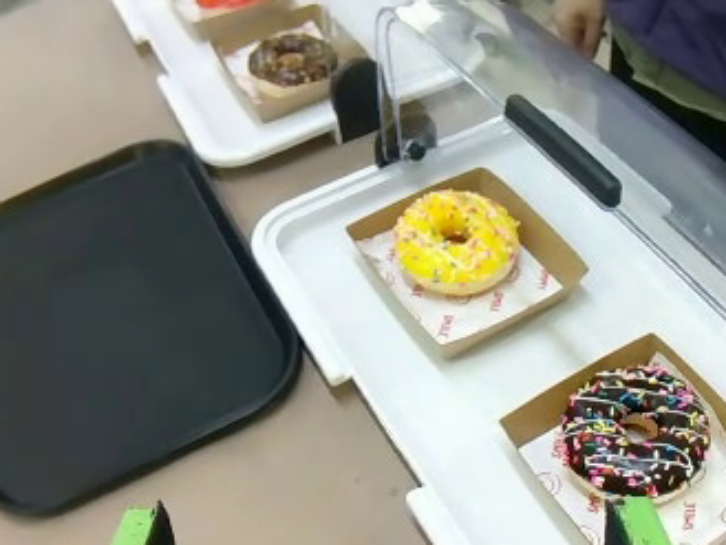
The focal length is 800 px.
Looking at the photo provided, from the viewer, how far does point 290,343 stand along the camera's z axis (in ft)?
1.904

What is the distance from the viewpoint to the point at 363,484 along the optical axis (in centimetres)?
50.5

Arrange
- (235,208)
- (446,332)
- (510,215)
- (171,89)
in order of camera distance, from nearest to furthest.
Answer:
(446,332), (510,215), (235,208), (171,89)

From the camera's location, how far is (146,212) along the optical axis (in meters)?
0.705

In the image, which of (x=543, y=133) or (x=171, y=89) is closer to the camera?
(x=543, y=133)

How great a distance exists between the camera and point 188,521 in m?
0.499

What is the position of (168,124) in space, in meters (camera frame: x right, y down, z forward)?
(-0.201, -0.150, 0.795)

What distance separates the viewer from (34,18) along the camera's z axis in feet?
3.322

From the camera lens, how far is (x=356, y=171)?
2.343 ft

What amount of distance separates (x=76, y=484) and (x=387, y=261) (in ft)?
0.933

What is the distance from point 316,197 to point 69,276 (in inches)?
8.91

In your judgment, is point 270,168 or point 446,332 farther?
point 270,168

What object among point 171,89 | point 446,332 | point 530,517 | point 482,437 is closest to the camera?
point 530,517

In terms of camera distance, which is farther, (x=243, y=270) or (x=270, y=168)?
(x=270, y=168)

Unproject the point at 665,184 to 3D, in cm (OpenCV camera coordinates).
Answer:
(16.9, -5.0, 42.5)

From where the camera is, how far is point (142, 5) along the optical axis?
952 millimetres

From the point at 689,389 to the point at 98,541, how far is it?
39.9 cm

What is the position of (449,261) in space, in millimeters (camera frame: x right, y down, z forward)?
(62, -8, 577)

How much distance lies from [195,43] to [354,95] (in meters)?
0.289

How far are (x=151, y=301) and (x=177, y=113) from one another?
21.9cm

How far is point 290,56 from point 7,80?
38.4 cm

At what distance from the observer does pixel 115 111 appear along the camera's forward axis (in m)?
0.825

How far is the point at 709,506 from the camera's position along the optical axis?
17.12 inches
